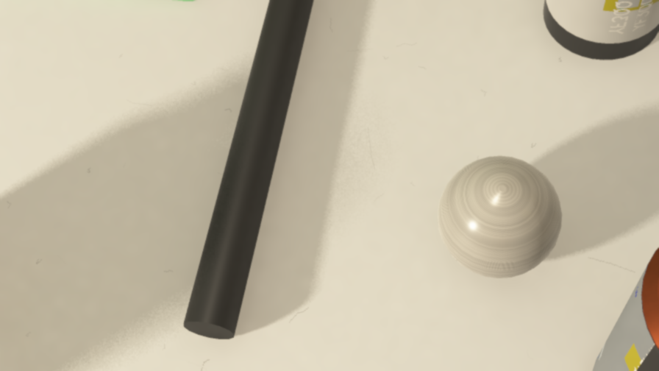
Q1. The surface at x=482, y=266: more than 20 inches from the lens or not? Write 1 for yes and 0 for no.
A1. 0

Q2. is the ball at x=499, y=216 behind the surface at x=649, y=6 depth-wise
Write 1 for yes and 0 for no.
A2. 0

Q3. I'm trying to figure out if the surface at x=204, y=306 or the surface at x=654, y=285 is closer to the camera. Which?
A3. surface at x=654, y=285

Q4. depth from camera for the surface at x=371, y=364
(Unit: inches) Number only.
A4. 16.0

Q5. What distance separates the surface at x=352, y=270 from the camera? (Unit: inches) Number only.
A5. 16.9

